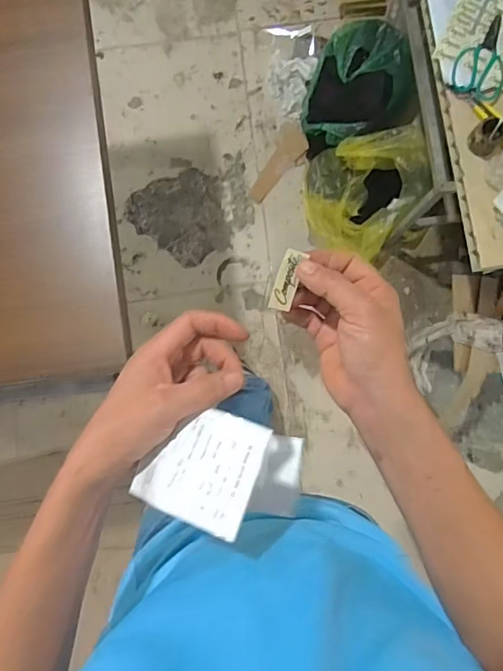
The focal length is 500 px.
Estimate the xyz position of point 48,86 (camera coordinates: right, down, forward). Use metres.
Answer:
(-0.441, -0.541, 1.057)

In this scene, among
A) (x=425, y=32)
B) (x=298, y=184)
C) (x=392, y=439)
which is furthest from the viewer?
(x=298, y=184)

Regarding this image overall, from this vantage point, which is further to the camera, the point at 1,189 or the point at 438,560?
the point at 1,189

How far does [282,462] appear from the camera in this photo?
538 millimetres

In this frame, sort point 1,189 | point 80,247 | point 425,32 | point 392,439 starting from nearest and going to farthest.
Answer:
point 392,439 < point 425,32 < point 1,189 < point 80,247

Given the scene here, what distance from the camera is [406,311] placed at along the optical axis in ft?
4.706

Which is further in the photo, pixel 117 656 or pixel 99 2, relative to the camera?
pixel 99 2

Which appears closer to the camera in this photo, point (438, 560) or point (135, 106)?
point (438, 560)

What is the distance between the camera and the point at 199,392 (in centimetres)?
38.0

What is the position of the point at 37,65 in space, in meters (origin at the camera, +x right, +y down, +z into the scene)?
(-0.455, -0.574, 1.032)

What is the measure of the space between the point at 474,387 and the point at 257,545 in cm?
91.9

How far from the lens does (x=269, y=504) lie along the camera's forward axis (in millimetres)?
530

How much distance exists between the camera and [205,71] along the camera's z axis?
5.013ft

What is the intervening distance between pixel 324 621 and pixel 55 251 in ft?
3.802

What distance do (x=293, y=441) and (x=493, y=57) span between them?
2.881 ft

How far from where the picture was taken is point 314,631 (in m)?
0.304

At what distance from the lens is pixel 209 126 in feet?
4.944

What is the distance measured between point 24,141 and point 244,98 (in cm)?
70.5

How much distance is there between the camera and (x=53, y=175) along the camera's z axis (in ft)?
3.825

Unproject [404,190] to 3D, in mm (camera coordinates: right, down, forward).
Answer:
(414, -393, 1337)

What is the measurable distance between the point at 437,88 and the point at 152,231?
2.764 ft

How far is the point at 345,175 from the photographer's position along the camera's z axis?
135.7 cm

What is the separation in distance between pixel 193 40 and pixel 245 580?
1.602 metres
